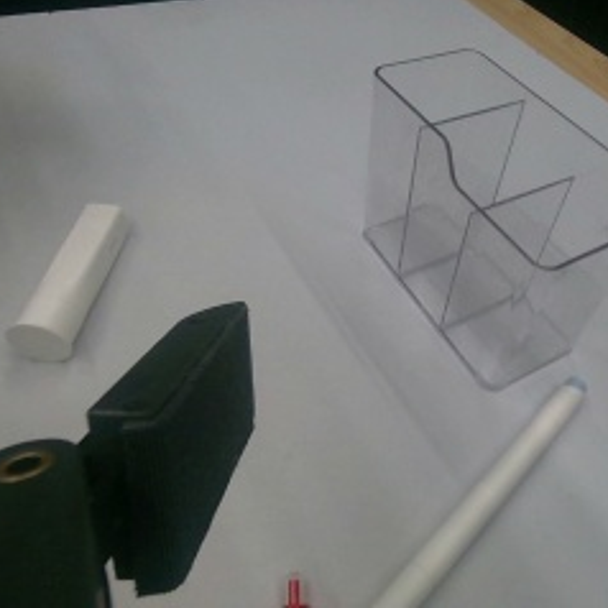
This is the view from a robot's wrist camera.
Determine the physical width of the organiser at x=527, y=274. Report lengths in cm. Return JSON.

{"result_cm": 13}

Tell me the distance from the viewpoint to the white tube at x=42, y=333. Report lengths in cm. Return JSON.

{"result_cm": 24}

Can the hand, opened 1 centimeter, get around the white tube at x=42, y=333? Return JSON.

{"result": false}

